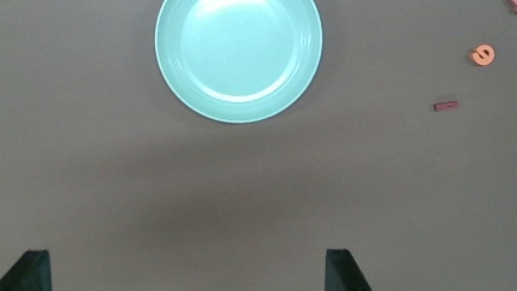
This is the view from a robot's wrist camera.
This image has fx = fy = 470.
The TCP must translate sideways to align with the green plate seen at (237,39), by 0.03 meters right.
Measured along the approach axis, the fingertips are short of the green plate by 0.41 meters.
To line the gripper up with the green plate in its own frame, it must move 0.08 meters up.
